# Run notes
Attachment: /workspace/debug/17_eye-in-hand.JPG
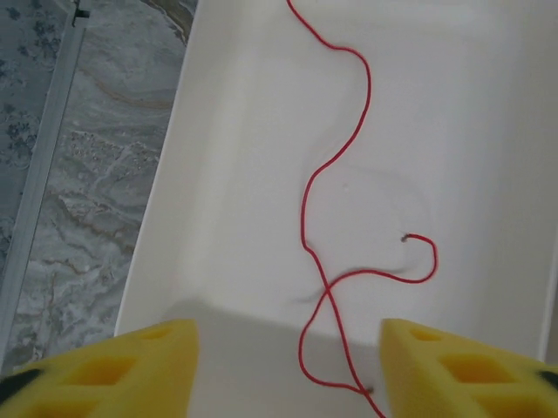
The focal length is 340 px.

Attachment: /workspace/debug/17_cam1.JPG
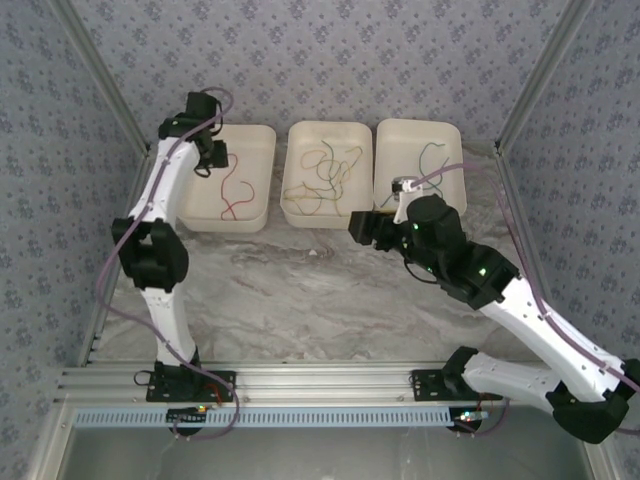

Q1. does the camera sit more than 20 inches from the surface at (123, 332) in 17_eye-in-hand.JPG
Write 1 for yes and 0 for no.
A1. 0

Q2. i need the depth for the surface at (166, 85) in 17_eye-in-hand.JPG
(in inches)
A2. 12.7

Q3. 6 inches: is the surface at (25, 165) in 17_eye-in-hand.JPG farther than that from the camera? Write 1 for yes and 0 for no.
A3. 1

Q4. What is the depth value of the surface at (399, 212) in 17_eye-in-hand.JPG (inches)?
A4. 11.0

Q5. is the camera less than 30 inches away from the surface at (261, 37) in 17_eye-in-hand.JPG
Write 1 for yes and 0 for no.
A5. 1

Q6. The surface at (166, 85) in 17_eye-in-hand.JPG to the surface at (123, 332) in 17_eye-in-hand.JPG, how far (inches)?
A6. 8.7

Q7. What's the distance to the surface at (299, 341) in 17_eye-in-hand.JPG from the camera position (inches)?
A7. 11.0

